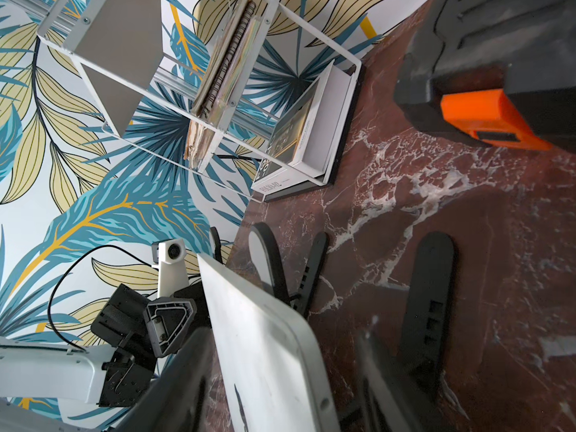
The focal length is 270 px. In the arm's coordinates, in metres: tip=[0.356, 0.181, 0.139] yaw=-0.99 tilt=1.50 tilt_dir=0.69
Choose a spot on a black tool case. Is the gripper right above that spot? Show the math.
Black tool case: at (552, 28)
Spot straight below the gripper: (283, 341)
Error right in the image ≈ 0.127 m
Error up in the image ≈ 0.070 m
Image right, in the arm's axes = (cos(yaw), sin(yaw)) = (cos(-0.99), sin(-0.99)) = (0.549, -0.836)
Image up, in the arm's axes = (-sin(yaw), cos(yaw)) = (0.836, 0.549)
Move = error right · image right + error up · image up = 0.127 · (0.549, -0.836) + 0.070 · (0.836, 0.549) = (0.128, -0.068) m
Target = tip + move = (0.356, 0.181) + (0.128, -0.068) = (0.484, 0.113) m
Length of the move = √(0.128² + (-0.068)²) = 0.145 m
Lined up (within 0.02 m)? 0.145 ≥ 0.02, so no
